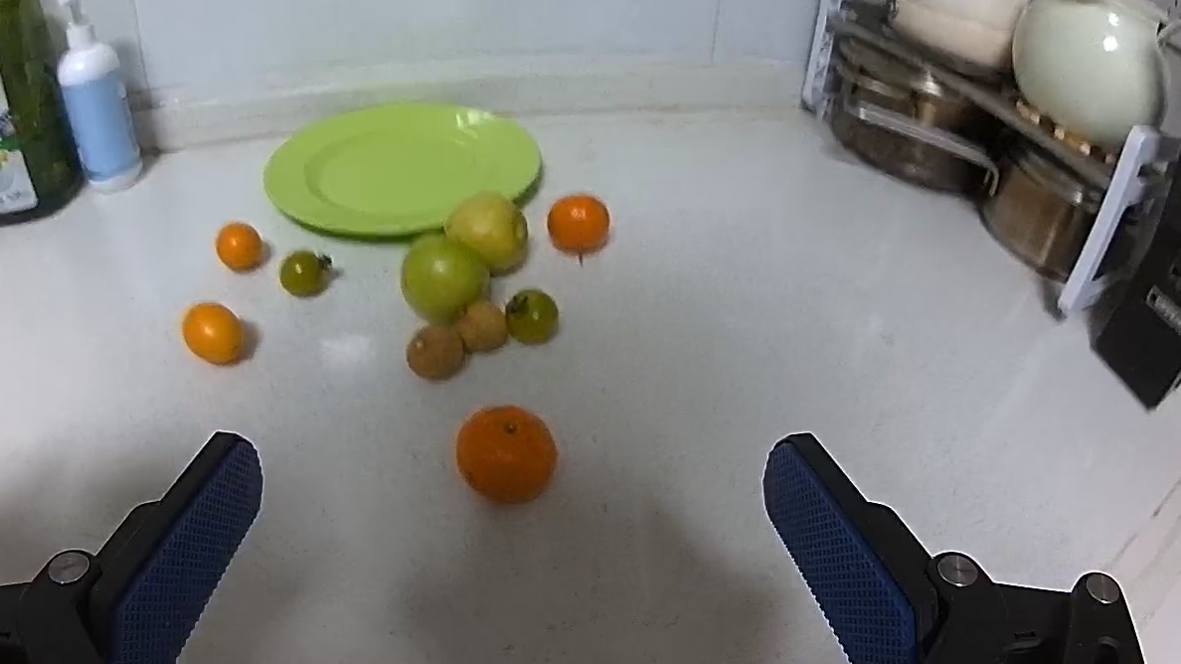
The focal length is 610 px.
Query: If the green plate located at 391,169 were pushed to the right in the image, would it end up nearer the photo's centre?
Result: yes
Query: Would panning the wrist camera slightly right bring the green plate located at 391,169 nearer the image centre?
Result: no
